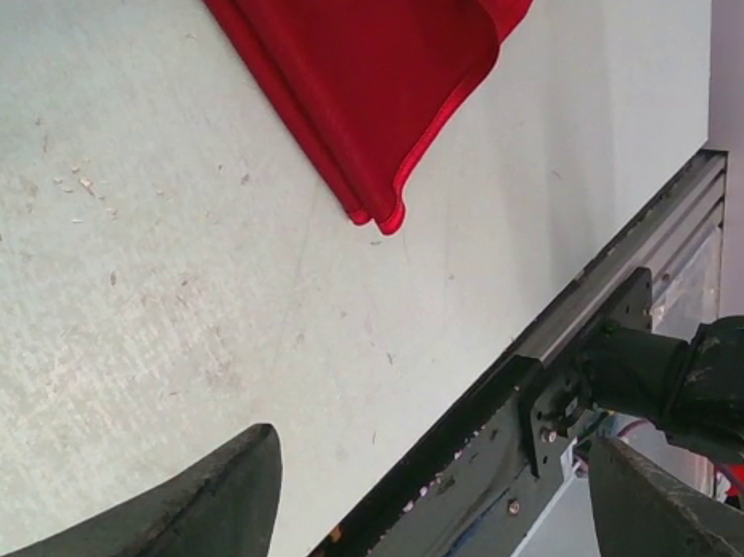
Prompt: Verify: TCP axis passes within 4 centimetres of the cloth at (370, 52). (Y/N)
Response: Y

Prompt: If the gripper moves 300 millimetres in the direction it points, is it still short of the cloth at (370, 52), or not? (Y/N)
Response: N

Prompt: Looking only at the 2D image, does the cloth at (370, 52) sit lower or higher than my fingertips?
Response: higher

